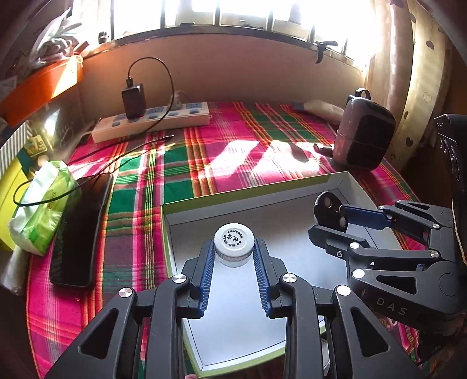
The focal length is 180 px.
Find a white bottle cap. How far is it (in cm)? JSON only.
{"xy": [234, 241], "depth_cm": 11.6}
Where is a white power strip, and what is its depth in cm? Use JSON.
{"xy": [193, 113], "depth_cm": 31.2}
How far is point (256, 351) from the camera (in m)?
0.107
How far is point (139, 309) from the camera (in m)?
0.059
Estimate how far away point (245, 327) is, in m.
0.122
